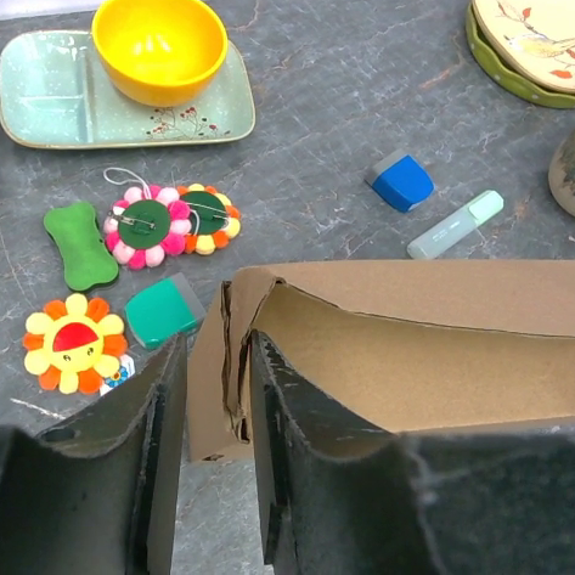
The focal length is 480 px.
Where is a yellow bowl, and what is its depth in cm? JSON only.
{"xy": [161, 40], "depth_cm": 42.4}
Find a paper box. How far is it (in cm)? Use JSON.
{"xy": [447, 347], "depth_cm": 18.9}
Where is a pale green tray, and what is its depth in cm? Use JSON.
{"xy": [58, 100], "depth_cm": 41.8}
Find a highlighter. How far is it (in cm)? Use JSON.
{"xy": [457, 225], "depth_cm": 42.7}
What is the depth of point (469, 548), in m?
0.029
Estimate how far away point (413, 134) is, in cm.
48.5
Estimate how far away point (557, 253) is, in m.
0.451
